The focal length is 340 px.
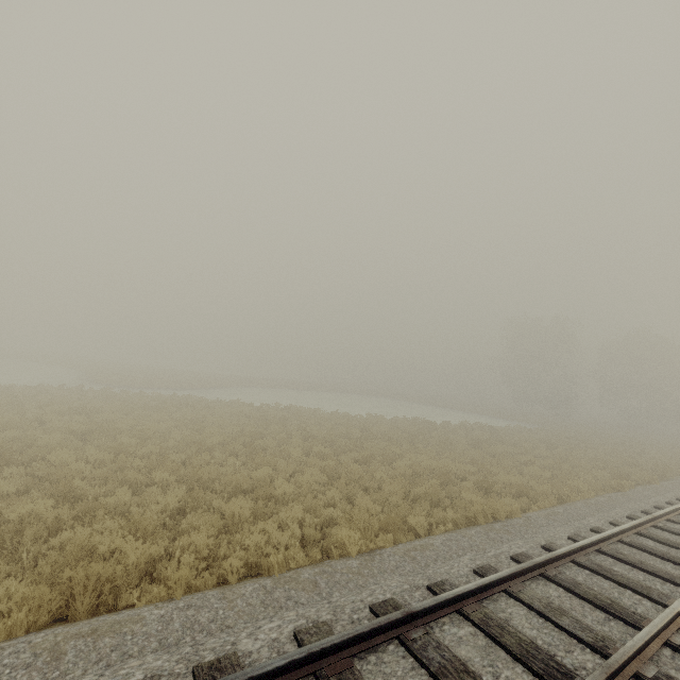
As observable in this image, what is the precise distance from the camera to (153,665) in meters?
3.34

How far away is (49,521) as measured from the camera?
6.11 m

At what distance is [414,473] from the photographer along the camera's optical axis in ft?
41.1

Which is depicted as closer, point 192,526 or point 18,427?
point 192,526

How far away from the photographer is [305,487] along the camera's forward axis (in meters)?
9.08

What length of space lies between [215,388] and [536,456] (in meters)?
31.5

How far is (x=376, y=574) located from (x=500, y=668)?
2113 millimetres

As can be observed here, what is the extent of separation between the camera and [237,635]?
381cm

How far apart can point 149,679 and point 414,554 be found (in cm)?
447

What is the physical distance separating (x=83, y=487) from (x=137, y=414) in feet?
29.5

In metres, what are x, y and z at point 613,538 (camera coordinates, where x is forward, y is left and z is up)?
(7.40, -5.95, -4.31)

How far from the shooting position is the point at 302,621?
4.12 metres

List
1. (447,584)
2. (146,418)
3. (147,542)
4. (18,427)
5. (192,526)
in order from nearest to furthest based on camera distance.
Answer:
(447,584) → (147,542) → (192,526) → (18,427) → (146,418)

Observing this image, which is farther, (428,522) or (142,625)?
(428,522)

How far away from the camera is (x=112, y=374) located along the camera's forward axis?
34594 millimetres

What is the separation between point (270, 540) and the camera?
6633mm

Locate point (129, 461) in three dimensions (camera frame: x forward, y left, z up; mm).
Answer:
(9727, 6034, -3480)

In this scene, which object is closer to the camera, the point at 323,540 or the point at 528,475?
the point at 323,540

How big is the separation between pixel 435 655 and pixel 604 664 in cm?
180

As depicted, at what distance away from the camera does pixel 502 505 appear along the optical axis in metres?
8.75

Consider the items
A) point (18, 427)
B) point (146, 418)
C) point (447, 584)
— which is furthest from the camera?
point (146, 418)
